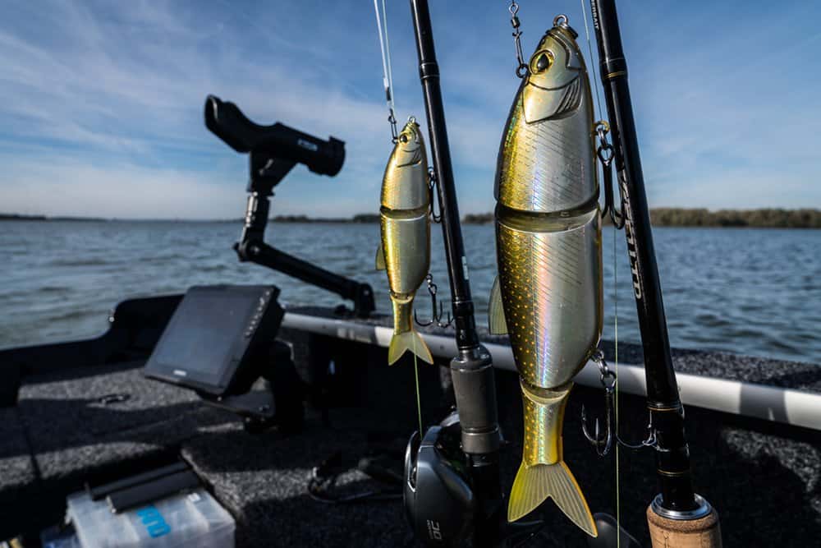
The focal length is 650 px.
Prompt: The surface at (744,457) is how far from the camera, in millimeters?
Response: 407 mm.

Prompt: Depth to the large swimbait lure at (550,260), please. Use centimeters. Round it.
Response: 27 cm.

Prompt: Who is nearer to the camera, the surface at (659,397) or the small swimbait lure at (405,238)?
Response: The surface at (659,397).

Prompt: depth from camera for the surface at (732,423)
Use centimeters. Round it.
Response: 41 cm.

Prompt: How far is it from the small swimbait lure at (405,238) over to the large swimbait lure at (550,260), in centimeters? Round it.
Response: 11 cm.

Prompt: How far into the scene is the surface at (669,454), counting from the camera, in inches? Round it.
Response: 11 in.

